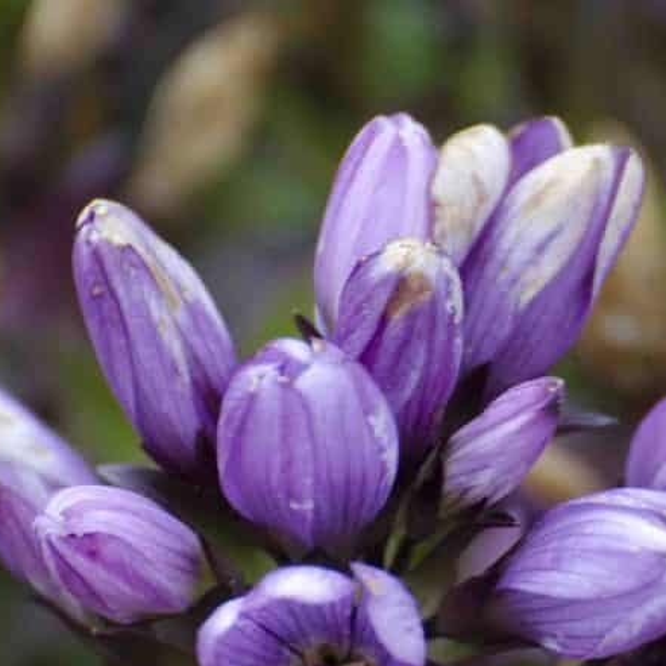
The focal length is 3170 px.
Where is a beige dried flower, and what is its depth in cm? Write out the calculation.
Location: (205, 111)
Edge pixels: (144, 214), (266, 11)
Apparent size = sqrt((266 - 144)**2 + (214 - 11)**2) = 237 px
Physical size ~ 3.0 cm
Distance = focal length * physical size / apparent size = 3170 * 3.0 / 237 = 40.1 cm
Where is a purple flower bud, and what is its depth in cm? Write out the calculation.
Location: (153, 334)
Edge pixels: (99, 199), (205, 472)
Apparent size = sqrt((205 - 99)**2 + (472 - 199)**2) = 293 px
Physical size ~ 2.4 cm
Distance = focal length * physical size / apparent size = 3170 * 2.4 / 293 = 26.0 cm
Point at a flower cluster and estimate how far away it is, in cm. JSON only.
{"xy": [427, 531], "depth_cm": 26.3}
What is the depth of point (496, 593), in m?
0.260
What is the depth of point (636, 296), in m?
0.372
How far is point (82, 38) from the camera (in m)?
0.389
